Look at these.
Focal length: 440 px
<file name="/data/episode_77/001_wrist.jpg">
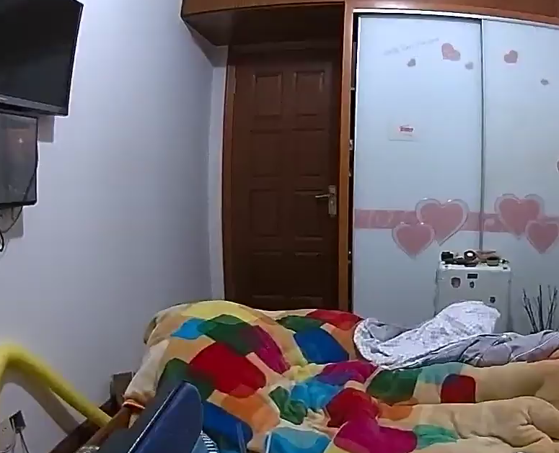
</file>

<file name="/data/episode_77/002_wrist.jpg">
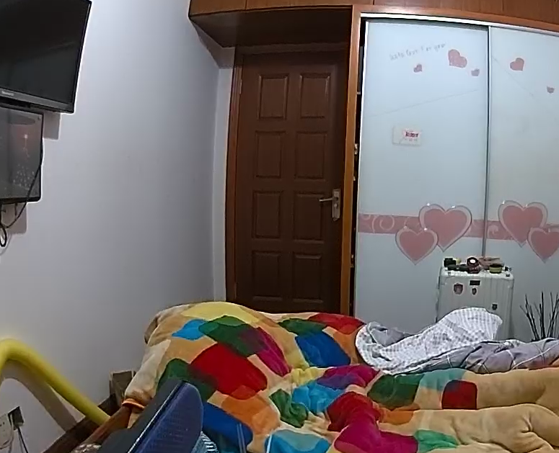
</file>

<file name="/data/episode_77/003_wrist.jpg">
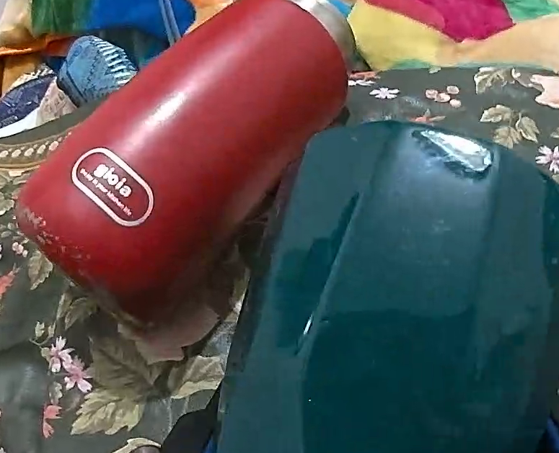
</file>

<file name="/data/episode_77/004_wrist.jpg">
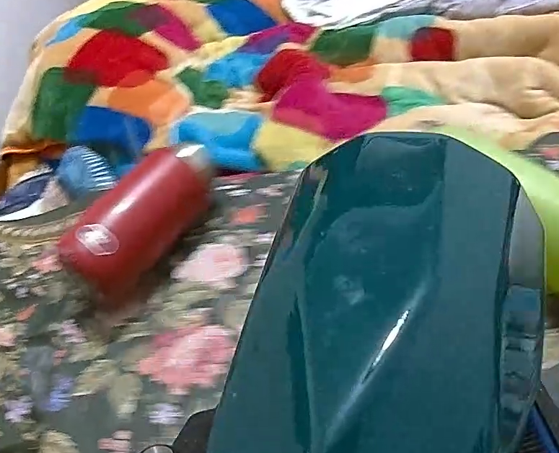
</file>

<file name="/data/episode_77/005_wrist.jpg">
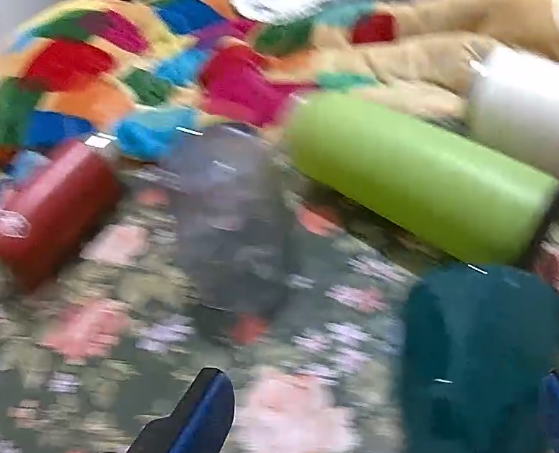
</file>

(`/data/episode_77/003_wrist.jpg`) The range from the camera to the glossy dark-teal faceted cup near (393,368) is 0.2 feet.
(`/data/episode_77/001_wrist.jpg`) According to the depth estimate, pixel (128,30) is 6.3 feet from the camera.
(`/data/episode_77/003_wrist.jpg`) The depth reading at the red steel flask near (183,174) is 0.4 feet.
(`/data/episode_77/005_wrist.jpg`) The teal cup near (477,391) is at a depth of 0.4 feet.
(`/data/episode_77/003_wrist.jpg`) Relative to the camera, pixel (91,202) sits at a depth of 0.3 feet.
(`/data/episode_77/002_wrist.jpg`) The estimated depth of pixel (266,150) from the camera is 9.9 feet.
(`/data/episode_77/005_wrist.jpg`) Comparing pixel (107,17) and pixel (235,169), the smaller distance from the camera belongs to pixel (235,169).
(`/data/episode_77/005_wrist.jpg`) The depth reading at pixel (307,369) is 0.7 feet.
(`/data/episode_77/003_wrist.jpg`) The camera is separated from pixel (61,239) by 0.3 feet.
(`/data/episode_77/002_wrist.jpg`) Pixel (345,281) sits 7.6 feet from the camera.
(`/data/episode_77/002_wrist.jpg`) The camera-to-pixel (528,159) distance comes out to 6.8 feet.
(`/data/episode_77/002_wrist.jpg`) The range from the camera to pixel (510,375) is 2.8 feet.
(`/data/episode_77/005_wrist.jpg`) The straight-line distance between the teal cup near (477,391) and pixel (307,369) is 0.3 feet.
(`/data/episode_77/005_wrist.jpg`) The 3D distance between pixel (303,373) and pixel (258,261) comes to 0.2 feet.
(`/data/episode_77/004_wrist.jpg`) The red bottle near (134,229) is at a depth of 0.9 feet.
